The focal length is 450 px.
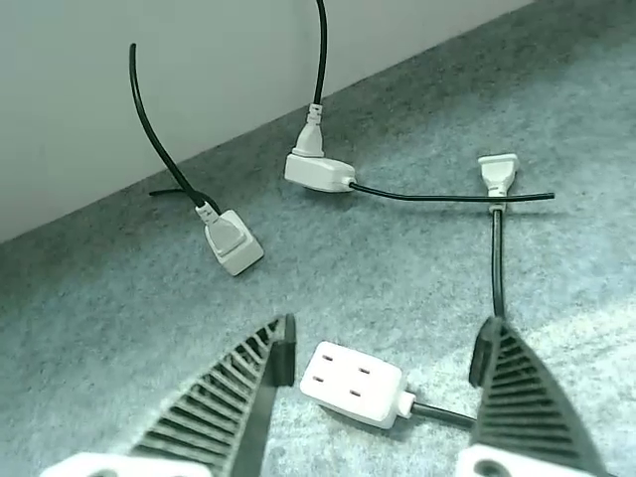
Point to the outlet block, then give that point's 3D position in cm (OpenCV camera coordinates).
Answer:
(353, 383), at (1.2, 7.0, 21.9)

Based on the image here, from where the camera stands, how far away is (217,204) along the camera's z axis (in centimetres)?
38.8

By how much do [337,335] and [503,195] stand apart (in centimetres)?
12.9

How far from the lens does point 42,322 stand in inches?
15.26

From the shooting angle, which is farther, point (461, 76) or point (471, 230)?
point (461, 76)

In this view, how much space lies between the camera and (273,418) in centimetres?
24.7

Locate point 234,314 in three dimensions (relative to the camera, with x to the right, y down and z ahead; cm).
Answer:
(-6.5, 5.1, 30.5)

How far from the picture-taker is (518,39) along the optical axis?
1.182ft

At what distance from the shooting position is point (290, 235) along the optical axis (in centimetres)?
33.0

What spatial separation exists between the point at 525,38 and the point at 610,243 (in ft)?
0.676

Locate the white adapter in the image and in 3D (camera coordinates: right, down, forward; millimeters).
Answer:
(318, 171), at (-8, -48, 316)

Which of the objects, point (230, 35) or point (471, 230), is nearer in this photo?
point (471, 230)

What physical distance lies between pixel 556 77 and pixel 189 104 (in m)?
0.304

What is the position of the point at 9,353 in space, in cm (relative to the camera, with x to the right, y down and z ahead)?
(-27.2, 9.7, 38.0)

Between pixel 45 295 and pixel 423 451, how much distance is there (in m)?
0.368

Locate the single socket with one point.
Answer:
[233, 241]

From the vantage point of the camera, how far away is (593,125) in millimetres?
281

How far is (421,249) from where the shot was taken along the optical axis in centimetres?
27.5

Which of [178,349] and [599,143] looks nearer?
[599,143]

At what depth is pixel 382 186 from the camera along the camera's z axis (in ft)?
1.058

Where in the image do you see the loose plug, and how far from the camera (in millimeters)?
[498,171], 275 millimeters
